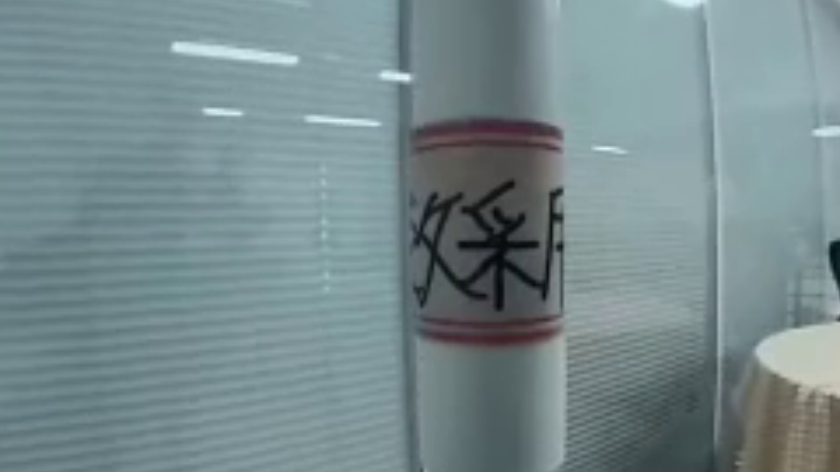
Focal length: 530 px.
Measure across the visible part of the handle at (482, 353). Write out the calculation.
True span ≈ 2.4 cm
Endpoints: (418, 359), (564, 346)
Span in the image = √((564 − 418)² + (359 − 346)²) = 147 px
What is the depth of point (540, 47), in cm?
8.0
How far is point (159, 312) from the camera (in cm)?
72.3
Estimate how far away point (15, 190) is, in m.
0.597
